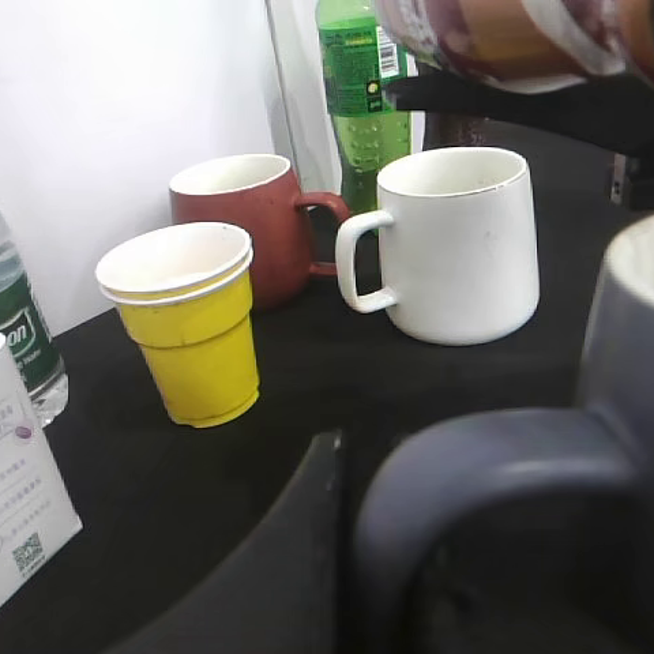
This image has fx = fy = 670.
The estimated width of the white mug at [454, 247] is 10.9 cm.
The image puts the brown mug at [244, 217] at a depth of 39.4 cm.
The range from the camera to the white mug at [454, 247] is 33.3 cm.
